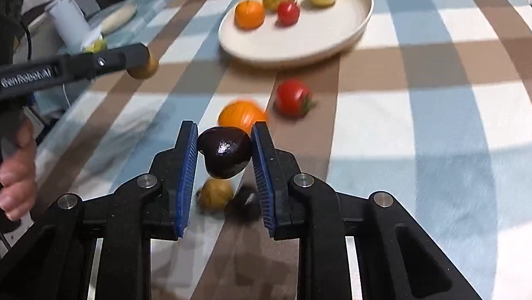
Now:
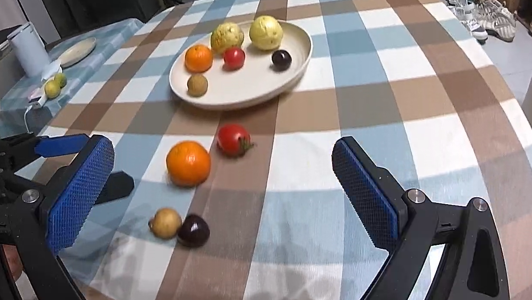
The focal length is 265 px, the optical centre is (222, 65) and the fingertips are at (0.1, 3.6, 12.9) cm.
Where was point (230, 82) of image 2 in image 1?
[285, 38]
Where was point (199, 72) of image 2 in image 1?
[250, 28]
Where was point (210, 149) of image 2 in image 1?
[266, 110]
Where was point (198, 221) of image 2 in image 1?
[253, 192]
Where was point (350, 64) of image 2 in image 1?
[413, 22]
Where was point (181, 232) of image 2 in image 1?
[233, 205]
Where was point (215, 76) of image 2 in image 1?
[268, 31]
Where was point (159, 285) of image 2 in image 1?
[205, 266]
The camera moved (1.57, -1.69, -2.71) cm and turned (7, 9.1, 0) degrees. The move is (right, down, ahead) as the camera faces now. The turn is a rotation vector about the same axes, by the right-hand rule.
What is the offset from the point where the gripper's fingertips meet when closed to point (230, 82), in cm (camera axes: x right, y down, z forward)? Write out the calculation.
Same point in image 1: (285, 38)
Lens distortion: too large to triangulate
Depth by eye ≈ 35.5 cm
Right of the camera = (x − centre x) × depth ÷ focal length = (230 − 222) × 35.5 ÷ 265 = 1.1 cm
Down from the camera = (y − centre y) × depth ÷ focal length = (82 − 65) × 35.5 ÷ 265 = 2.3 cm
Offset = (right, down, depth) − fingertips = (1.1, 2.3, 35.5) − (0.1, 3.6, 12.9) = (1.0, -1.3, 22.6) cm
Between the fingers? no
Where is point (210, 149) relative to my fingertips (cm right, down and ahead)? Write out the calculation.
Same point in image 1: (266, 110)
Lens distortion: too large to triangulate
Depth by eye ≈ 26.8 cm
Right of the camera ≈ -1.2 cm
Down from the camera ≈ 8.8 cm
Offset = (right, down, depth) − fingertips = (-1.2, 8.8, 26.8) − (0.1, 3.6, 12.9) = (-1.3, 5.2, 13.9) cm
Between the fingers? no
